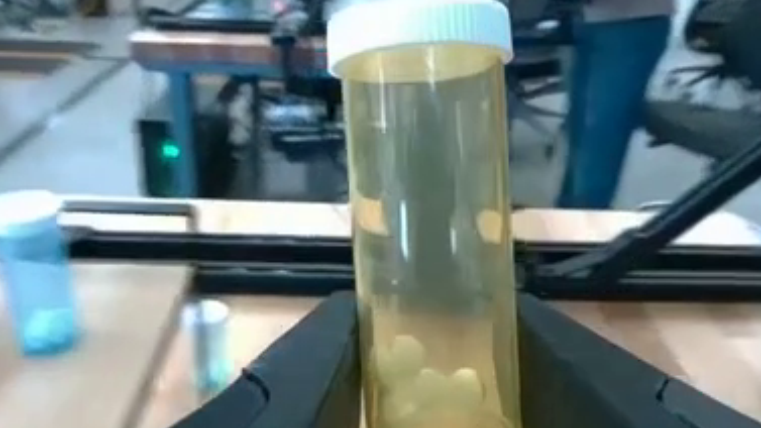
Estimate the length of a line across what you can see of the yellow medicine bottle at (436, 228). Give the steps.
Real size ≈ 2.4 cm
Opposite edges: (352, 231), (511, 227)
Size in pixels = √((511 − 352)² + (231 − 227)²) = 159 px
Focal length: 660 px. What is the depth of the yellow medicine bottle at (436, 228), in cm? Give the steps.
Depth = focal length × real size / size in pixels = 660 × 2.4 / 159 = 10.0 cm
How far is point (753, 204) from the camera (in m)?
2.680
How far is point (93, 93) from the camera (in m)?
3.635
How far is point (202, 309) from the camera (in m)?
0.434
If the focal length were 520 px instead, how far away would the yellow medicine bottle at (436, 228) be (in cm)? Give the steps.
Depth = focal length × real size / size in pixels = 520 × 2.4 / 159 = 7.8 cm
